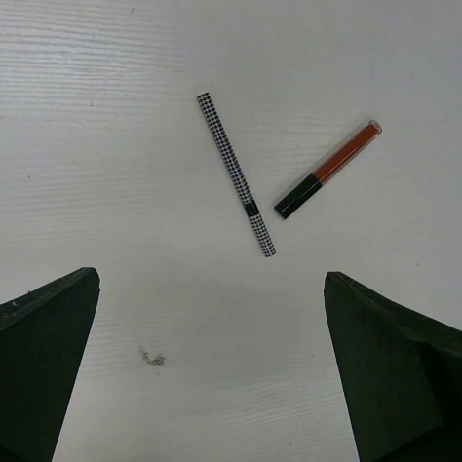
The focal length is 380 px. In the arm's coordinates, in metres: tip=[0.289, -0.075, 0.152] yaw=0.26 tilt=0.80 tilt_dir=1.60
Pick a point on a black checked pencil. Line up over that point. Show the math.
Black checked pencil: at (221, 140)
Spot straight below the gripper: (172, 236)
Gap right in the picture: about 0.035 m
Gap up in the picture: about 0.069 m
Picture right, in the arm's axes = (cos(yaw), sin(yaw)) = (cos(0.26), sin(0.26)) = (0.966, 0.257)
Picture up, in the arm's axes = (-sin(yaw), cos(yaw)) = (-0.257, 0.966)
Move = gap right * picture right + gap up * picture up = 0.035 * (0.966, 0.257) + 0.069 * (-0.257, 0.966) = (0.016, 0.076) m
Target = tip + move = (0.289, -0.075) + (0.016, 0.076) = (0.305, 0.001) m
Distance to move = sqrt(0.016^2 + 0.076^2) = 0.078 m
Lined up already (within 0.02 m)? 0.078 >= 0.02, so no
